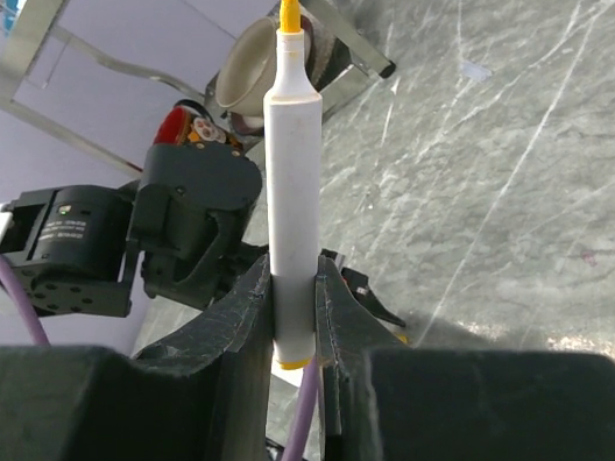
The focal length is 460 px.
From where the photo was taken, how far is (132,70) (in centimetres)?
87.3

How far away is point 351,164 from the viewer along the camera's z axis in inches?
21.75

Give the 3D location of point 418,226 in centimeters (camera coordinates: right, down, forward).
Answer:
(10.5, -0.4, 43.2)

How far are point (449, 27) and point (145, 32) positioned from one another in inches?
25.79

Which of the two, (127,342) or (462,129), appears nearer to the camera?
(462,129)

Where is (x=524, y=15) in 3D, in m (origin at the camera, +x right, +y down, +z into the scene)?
(0.212, -0.210, 0.434)

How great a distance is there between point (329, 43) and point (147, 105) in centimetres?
44.9

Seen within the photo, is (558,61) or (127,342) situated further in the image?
(127,342)

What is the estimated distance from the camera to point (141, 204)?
0.852 feet

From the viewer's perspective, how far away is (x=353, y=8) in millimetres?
709

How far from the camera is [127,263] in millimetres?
282

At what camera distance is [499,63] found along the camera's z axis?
0.435 m

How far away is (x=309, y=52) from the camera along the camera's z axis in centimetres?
63.3

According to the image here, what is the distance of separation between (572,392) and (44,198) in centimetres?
32.8

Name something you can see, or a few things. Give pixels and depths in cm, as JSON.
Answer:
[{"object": "white pen", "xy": [294, 169], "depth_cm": 10.7}]

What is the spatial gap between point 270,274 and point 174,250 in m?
0.174

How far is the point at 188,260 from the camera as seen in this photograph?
0.289 meters

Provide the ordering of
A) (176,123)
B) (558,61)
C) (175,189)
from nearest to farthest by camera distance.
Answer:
(175,189)
(558,61)
(176,123)
